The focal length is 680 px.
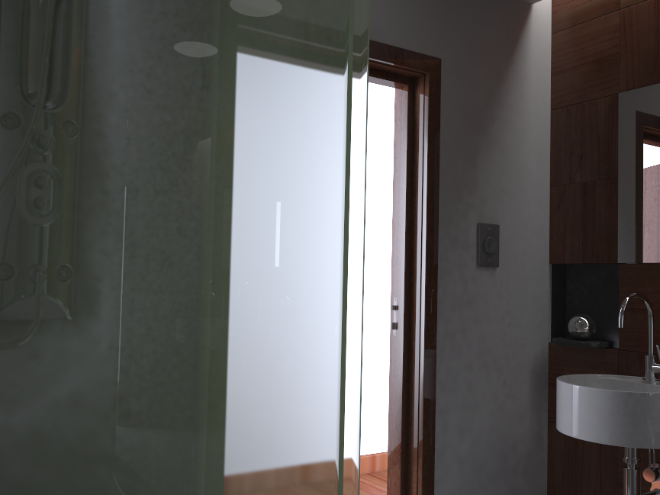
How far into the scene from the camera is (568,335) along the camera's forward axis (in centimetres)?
281

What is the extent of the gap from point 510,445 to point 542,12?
1745 millimetres

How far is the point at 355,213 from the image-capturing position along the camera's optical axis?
4.35ft

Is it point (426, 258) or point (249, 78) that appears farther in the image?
point (426, 258)

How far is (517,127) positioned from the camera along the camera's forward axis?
2689 millimetres

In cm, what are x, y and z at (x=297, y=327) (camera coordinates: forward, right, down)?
(124, -6, 15)

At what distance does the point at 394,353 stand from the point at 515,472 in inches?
27.6

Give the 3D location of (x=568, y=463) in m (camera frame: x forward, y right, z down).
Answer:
(2.64, 0.93, 0.84)

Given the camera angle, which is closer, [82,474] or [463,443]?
[82,474]

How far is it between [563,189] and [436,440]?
112 cm

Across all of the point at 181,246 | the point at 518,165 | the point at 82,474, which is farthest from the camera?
the point at 518,165

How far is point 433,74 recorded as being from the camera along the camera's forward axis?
245 centimetres

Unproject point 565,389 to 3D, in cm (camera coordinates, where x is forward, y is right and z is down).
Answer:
(220, 77, 46)

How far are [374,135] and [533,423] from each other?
7.21ft

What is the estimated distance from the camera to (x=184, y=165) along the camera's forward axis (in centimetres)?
113

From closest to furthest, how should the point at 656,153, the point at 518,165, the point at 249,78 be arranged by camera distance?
the point at 249,78
the point at 656,153
the point at 518,165

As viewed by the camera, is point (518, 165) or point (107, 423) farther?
point (518, 165)

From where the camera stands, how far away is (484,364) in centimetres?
255

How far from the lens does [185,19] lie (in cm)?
114

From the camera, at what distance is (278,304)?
1.22 m

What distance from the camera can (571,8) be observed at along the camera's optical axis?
8.99 feet

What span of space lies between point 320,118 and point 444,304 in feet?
4.33

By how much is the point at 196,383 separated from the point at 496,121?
187 cm
